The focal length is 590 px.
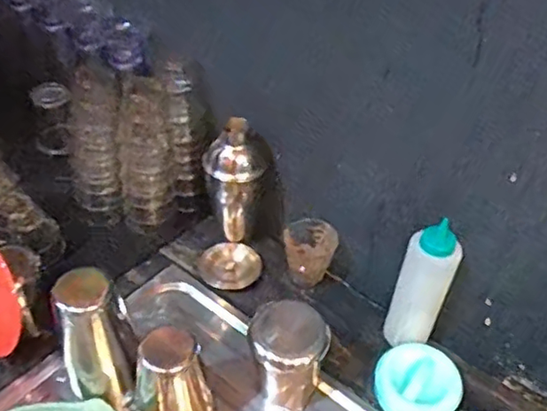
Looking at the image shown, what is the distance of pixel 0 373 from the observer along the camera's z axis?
0.714 metres

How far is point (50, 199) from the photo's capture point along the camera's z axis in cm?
95.3

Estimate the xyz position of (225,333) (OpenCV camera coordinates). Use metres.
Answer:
(-0.081, 0.218, 0.996)

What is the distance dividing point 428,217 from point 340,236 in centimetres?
16.4

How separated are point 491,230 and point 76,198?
577mm

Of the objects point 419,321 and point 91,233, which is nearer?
point 419,321

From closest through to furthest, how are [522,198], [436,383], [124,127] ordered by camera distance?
[522,198] → [436,383] → [124,127]

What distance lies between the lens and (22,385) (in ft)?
2.280

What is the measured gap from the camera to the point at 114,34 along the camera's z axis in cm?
85.9

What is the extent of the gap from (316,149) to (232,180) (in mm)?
121

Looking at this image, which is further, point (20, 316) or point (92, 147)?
point (92, 147)

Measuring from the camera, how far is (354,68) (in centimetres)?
73.4

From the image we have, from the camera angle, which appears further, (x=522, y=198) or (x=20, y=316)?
(x=20, y=316)

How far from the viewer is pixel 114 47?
0.863 m

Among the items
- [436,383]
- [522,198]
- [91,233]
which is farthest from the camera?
[91,233]

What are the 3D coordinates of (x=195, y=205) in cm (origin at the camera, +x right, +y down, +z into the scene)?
(-12.3, 0.1, 95.3)

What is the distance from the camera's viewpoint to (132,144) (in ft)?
2.589

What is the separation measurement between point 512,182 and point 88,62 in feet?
2.048

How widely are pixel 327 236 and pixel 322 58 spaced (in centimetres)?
23.3

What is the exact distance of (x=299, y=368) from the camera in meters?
0.624

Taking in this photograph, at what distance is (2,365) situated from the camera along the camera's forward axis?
0.716 metres

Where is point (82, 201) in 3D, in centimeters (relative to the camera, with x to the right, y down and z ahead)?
(-27.2, -0.4, 86.8)

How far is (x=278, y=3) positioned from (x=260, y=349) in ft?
1.420
